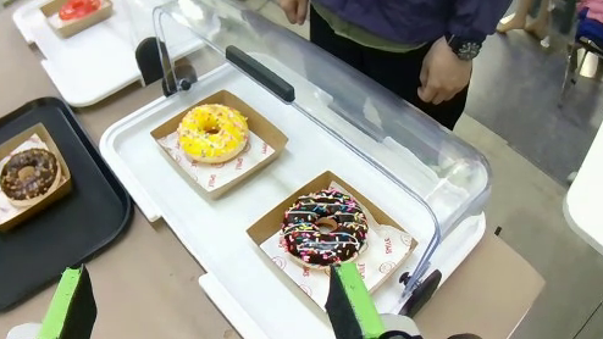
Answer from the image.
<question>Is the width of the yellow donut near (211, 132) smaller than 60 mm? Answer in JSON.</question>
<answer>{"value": false}</answer>
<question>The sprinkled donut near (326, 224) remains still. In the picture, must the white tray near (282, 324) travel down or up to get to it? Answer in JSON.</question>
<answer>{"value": "up"}</answer>
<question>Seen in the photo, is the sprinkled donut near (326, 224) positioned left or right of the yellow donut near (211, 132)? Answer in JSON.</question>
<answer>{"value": "right"}</answer>
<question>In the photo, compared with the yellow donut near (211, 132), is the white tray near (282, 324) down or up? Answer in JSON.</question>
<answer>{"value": "down"}</answer>
